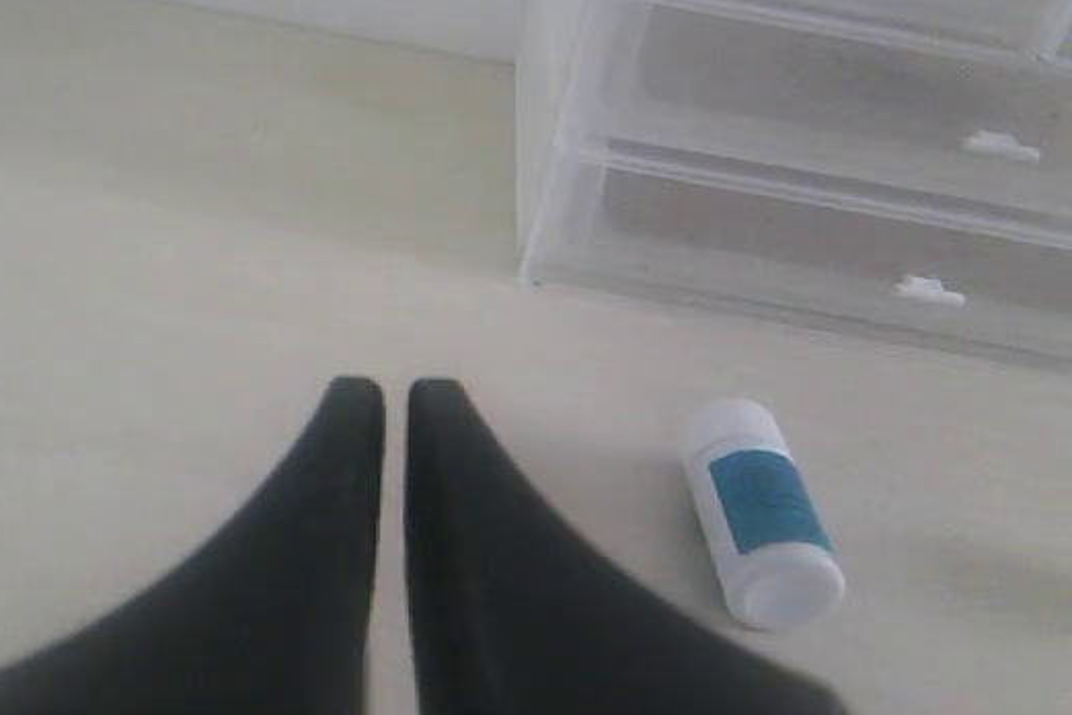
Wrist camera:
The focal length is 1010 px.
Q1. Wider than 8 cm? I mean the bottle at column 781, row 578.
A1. no

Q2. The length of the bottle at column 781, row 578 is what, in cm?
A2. About 7.8 cm.

